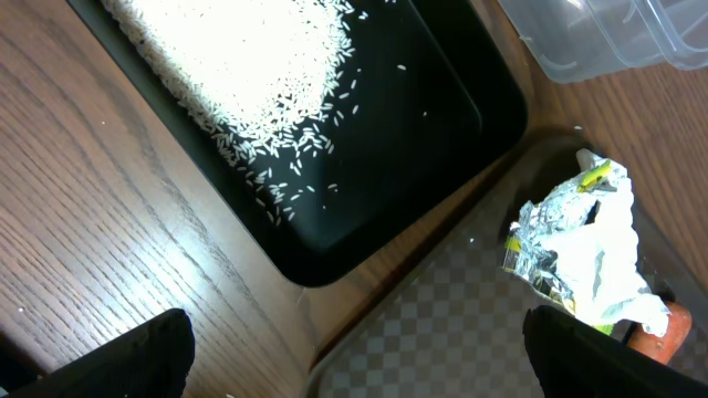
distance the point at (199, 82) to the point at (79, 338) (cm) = 18.2
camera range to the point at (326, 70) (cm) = 23.9
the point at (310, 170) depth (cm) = 24.3
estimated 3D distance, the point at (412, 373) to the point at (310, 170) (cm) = 16.9
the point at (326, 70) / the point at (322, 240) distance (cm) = 11.5
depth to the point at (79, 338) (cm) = 22.9
